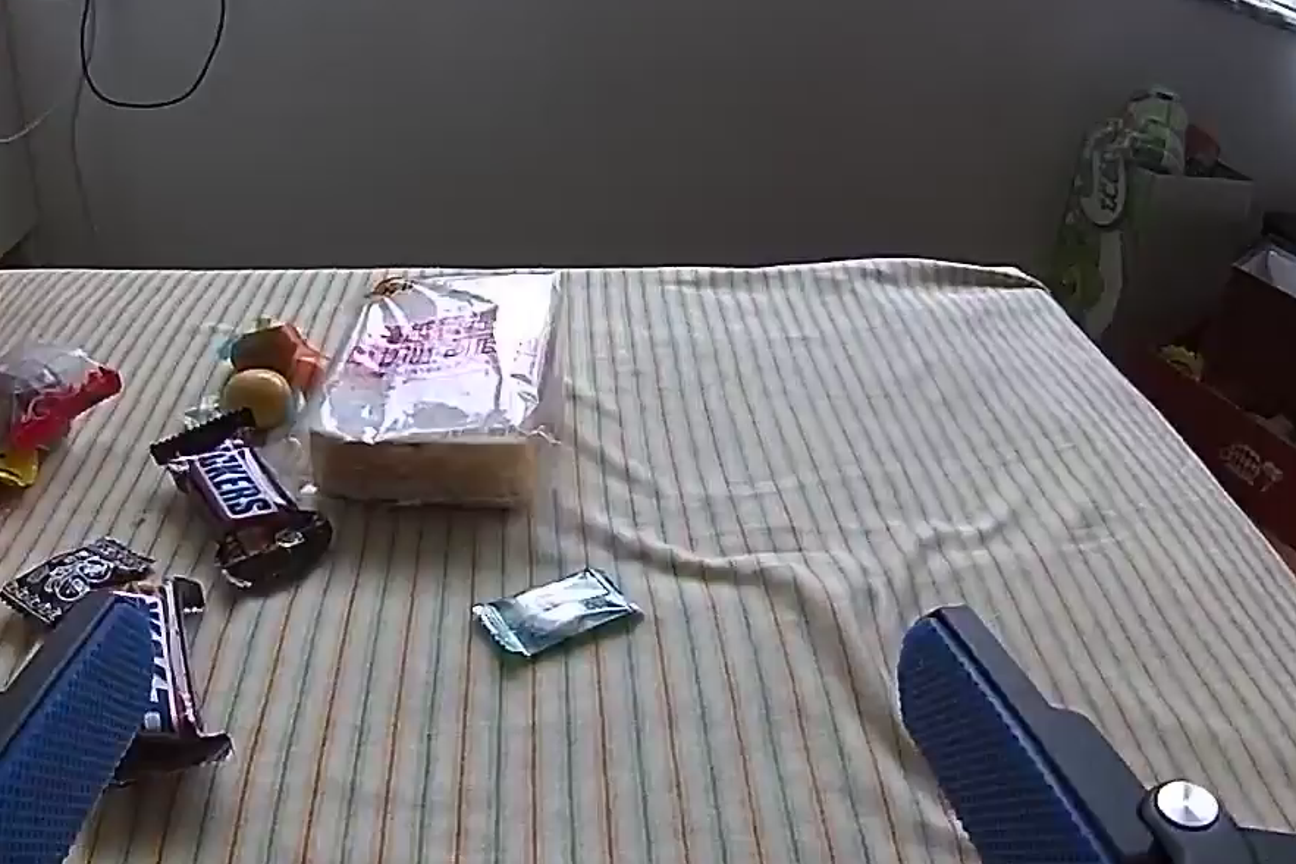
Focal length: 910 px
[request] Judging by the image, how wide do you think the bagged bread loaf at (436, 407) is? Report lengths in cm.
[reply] 8.8 centimetres
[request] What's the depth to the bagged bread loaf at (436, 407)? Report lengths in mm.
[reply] 310 millimetres
